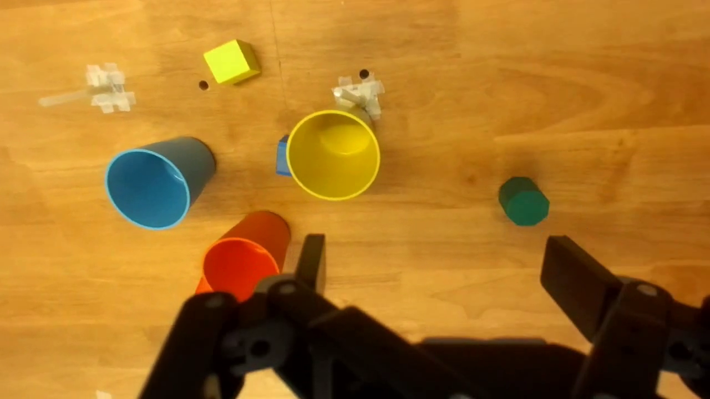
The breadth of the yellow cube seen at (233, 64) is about 4 cm.
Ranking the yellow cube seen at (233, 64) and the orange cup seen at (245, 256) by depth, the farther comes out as the orange cup.
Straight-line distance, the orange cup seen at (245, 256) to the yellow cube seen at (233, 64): 20 cm.
